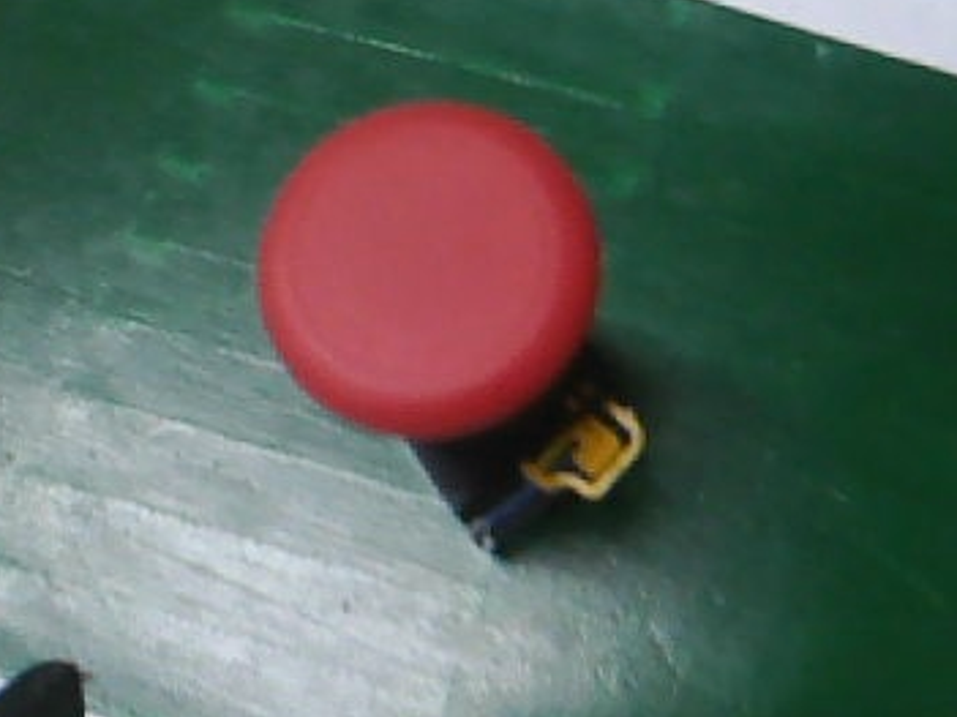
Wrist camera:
What does the red button near column 429, row 279 measure across (centimetres)? Reply in plain English. The red button near column 429, row 279 measures 3.7 cm across.
